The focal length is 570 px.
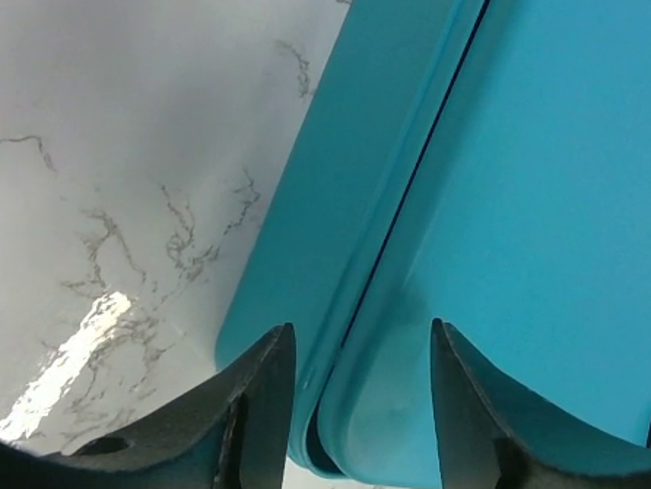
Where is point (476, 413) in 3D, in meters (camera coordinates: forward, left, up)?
(0.086, -0.023, -0.026)

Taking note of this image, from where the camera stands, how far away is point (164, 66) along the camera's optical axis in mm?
173

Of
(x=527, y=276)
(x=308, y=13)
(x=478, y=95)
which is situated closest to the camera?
(x=478, y=95)

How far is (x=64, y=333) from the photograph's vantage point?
0.18 metres

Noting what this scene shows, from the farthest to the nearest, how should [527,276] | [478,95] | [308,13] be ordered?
[308,13] > [527,276] > [478,95]

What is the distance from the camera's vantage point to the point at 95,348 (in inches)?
7.25

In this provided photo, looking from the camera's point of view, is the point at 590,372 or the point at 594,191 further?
the point at 590,372

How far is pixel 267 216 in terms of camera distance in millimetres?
204

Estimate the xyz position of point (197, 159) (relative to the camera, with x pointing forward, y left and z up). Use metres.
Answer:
(0.186, 0.040, 0.027)

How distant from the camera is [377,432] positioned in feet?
0.53

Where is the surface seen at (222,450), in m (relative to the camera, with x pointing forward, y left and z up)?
(0.078, 0.014, -0.028)

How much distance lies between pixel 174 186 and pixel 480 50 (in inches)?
3.94

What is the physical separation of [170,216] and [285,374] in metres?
0.08

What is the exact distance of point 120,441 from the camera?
77mm

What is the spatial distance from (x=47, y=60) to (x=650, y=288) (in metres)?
0.21

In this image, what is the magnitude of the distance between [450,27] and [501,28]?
0.01m

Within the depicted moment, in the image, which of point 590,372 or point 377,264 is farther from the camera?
point 590,372

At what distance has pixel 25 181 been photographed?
0.16 meters

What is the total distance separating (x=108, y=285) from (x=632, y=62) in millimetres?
173

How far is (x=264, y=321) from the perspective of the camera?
0.18 m

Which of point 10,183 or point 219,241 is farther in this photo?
point 219,241

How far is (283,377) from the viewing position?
128mm

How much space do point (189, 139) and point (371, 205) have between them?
64 millimetres
